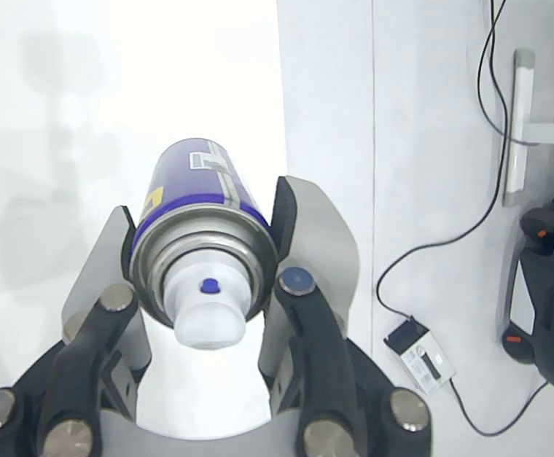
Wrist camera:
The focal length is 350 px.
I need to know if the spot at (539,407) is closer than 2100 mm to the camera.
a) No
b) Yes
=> b
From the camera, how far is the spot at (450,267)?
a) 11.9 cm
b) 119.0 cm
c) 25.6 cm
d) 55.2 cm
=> b
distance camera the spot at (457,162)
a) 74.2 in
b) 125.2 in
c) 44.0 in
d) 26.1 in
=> c
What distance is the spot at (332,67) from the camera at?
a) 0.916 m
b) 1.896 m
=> a
